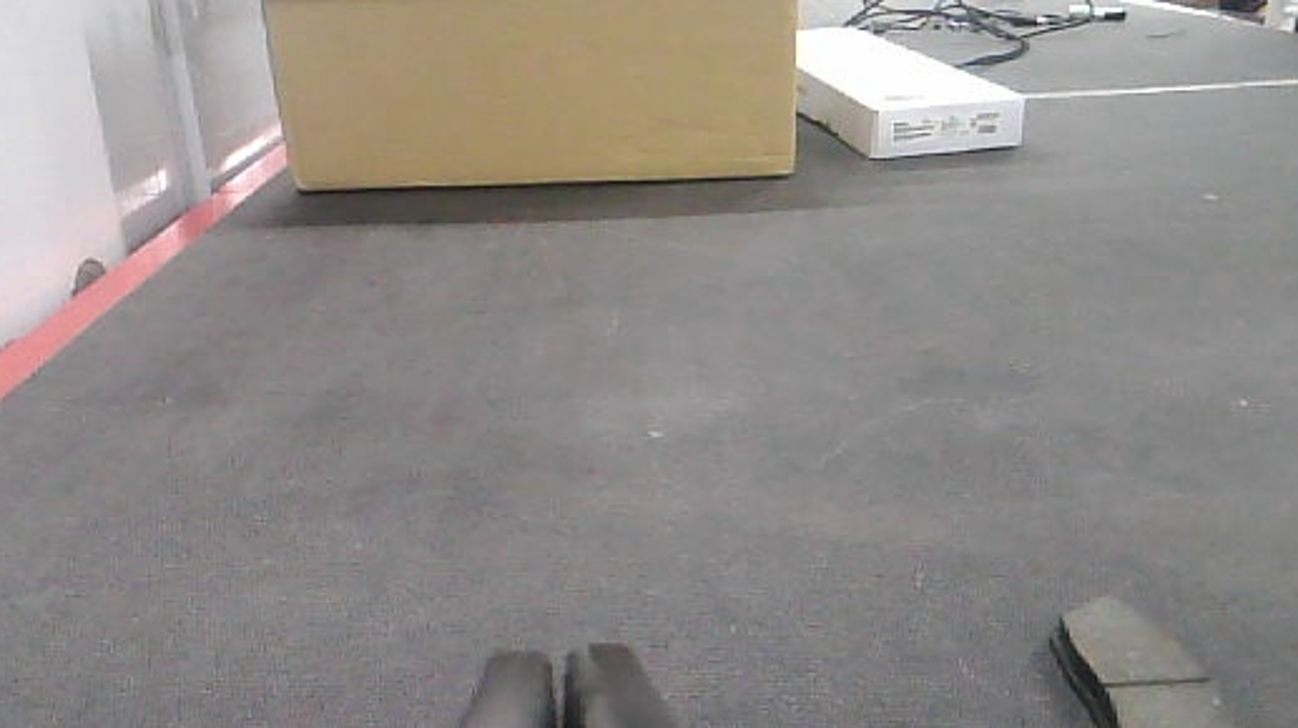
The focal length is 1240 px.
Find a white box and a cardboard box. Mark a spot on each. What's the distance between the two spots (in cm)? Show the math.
White box: at (897, 101), depth ≈ 114.6 cm
Cardboard box: at (591, 26), depth ≈ 106.3 cm
Offset in the image plane ≈ 28.8 cm
Depth offset = 114.6 - 106.3 = 8.3 cm
Distance = √(offset in the image plane² + depth offset²) = √(28.8² + 8.3²) = 30.0 cm
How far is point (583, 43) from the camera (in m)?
1.070
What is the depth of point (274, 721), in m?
0.414
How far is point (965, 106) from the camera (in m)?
1.132
